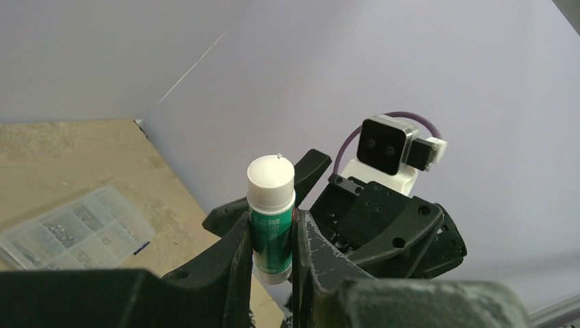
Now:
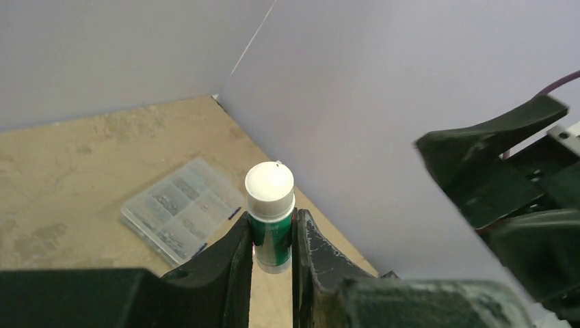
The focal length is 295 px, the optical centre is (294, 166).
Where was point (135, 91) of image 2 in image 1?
[43, 104]
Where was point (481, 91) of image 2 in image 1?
hidden
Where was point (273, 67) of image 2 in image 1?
[205, 103]
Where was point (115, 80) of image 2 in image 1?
[19, 91]
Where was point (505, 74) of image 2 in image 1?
hidden
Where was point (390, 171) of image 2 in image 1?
hidden
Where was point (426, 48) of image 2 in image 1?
[343, 111]
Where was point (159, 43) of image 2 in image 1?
[83, 61]
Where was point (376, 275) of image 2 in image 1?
[283, 317]
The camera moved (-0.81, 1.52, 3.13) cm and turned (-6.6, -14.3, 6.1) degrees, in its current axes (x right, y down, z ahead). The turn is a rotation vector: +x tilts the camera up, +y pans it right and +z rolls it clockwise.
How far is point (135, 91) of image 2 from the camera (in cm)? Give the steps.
In image 1: (43, 104)
Lens distortion: small
With the camera's turn undone = (43, 104) rotated by (6.6, 14.3, -6.1) degrees = (140, 100)
Parallax in y = 100 − 91 = 9 px, too small to triangulate
Estimated depth ≈ 61.9 cm
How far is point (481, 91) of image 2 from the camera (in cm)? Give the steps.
In image 1: hidden, so can't triangulate
Estimated depth ≈ 60.4 cm
